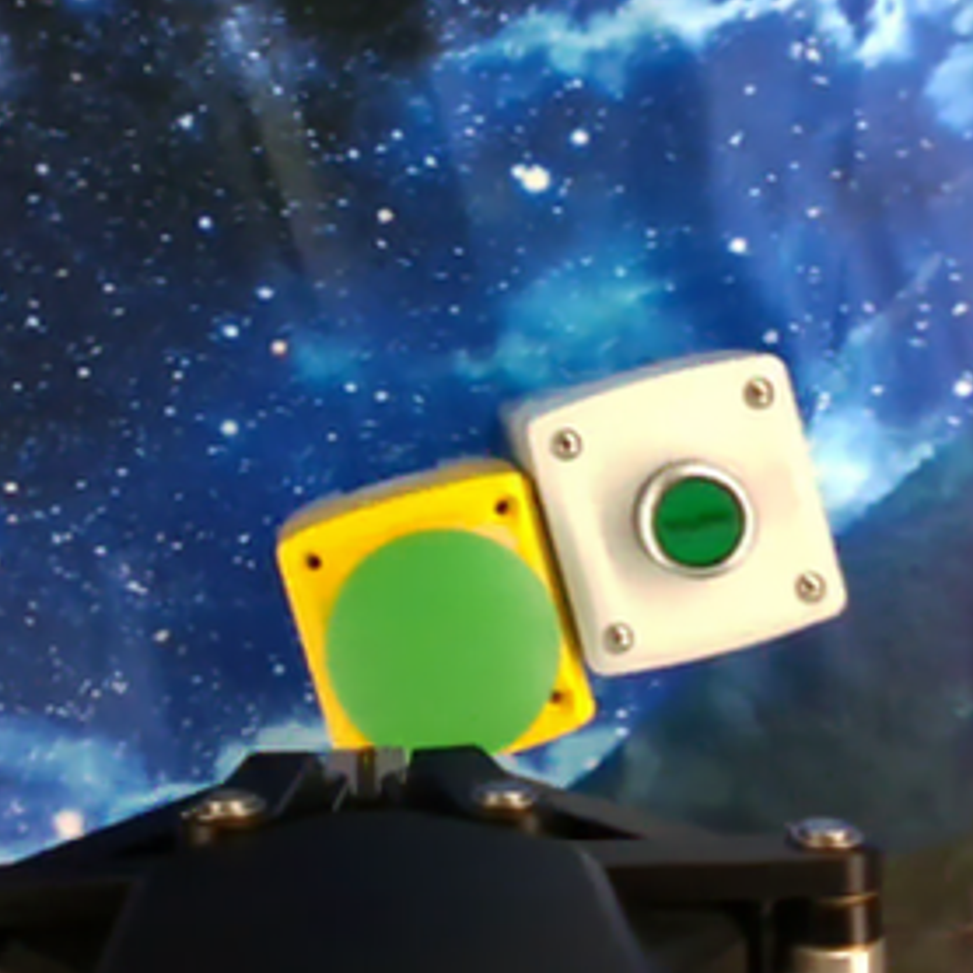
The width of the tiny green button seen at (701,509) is 2.3 cm.
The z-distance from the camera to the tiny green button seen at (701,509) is 40.1 cm.
